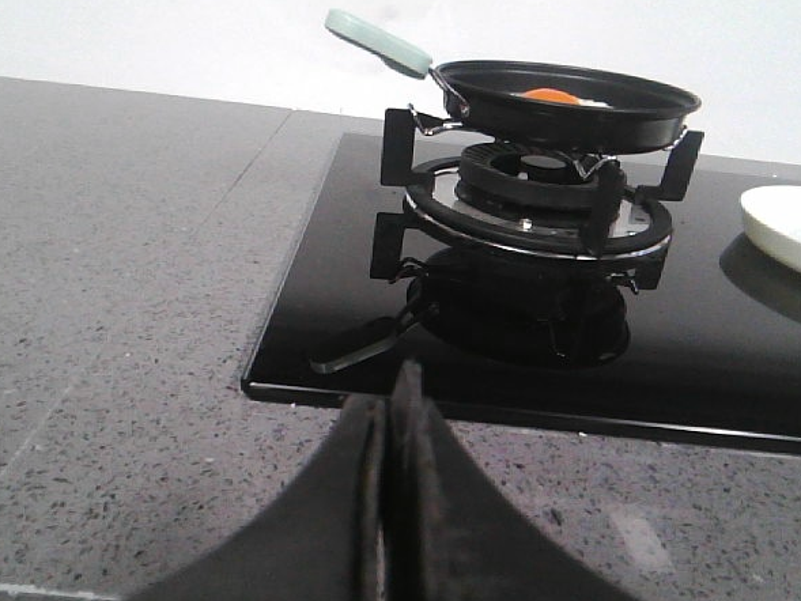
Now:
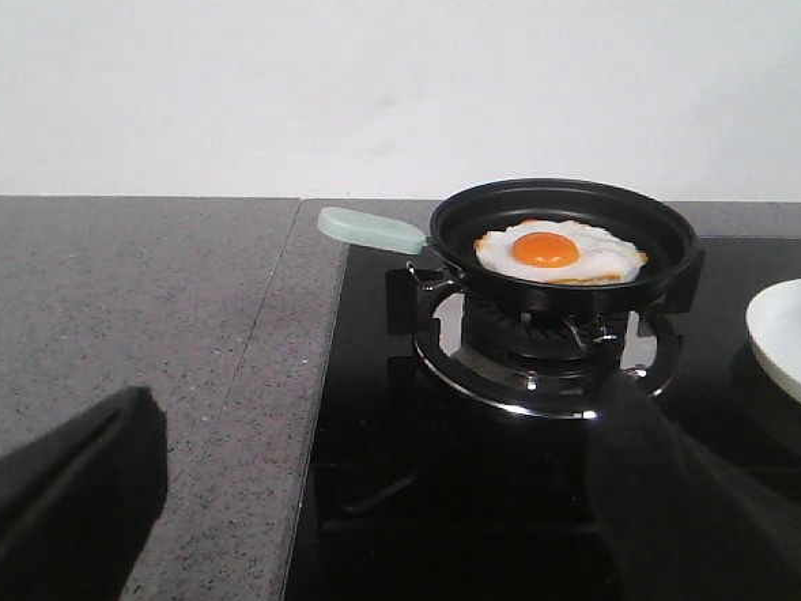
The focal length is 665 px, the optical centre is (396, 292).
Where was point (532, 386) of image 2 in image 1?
[528, 227]
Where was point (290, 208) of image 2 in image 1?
[281, 114]
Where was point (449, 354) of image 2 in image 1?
[443, 204]
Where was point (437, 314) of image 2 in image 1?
[432, 173]
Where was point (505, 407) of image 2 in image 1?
[500, 246]
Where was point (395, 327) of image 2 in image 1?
[387, 175]
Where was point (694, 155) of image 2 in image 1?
hidden
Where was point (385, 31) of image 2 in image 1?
out of view
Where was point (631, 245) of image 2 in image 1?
hidden
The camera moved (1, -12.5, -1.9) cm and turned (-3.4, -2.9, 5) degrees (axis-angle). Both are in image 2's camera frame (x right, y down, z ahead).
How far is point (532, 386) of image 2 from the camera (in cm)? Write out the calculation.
In image 1: (528, 227)
Lens distortion: small
Corrected for the turn = (528, 227) rotated by (3.4, 2.9, -5) degrees = (557, 173)
Disparity in y = 173 − 386 = -213 px
Pixels from centre = 173 − 292 = -119 px
Depth = (focal length × move down − pixels from centre × move ahead) ÷ disparity = (665 × (-12.5) − (-119) × (-1.9)) ÷ (-213) = (-8312.5 − 226.1) ÷ (-213) = -8538.6 ÷ (-213) = 40.1 cm
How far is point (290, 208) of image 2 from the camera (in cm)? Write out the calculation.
In image 1: (281, 114)
Lens distortion: small
Corrected for the turn = (281, 114) rotated by (3.4, 2.9, -5) degrees = (297, 82)
Disparity in y = 82 − 208 = -126 px
Pixels from centre = 82 − 292 = -210 px
Depth = (focal length × move down − pixels from centre × move ahead) ÷ disparity = (665 × (-12.5) − (-210) × (-1.9)) ÷ (-126) = (-8312.5 − 399) ÷ (-126) = -8711.5 ÷ (-126) = 69.1 cm
